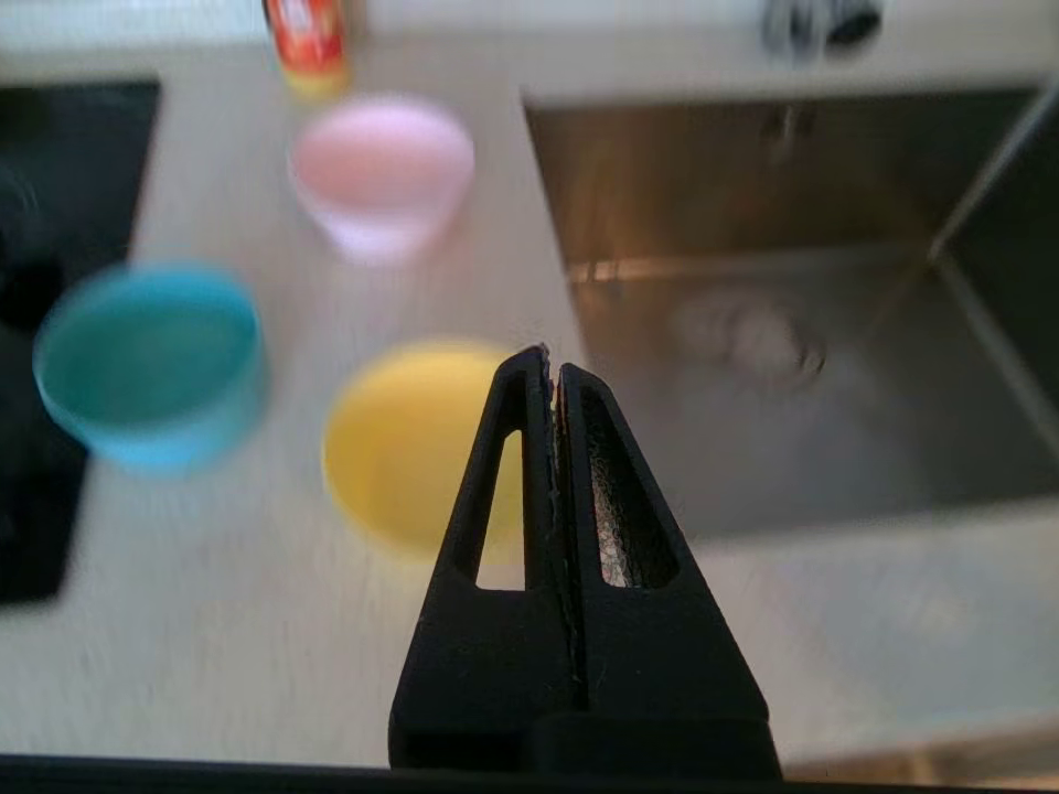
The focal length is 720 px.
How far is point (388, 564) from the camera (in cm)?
36.2
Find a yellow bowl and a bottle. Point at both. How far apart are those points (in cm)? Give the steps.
Yellow bowl: at (402, 426), depth: about 40.1 cm
Bottle: at (319, 62), depth: about 56.3 cm
Difference in the image plane: about 29.4 cm
Depth difference = 56.3 - 40.1 = 16.2 cm
Straight-line distance = sqrt(difference in the image plane^2 + depth difference^2) = sqrt(29.4^2 + 16.2^2) = 33.6 cm
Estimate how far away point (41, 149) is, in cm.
53.1
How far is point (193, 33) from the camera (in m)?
0.616
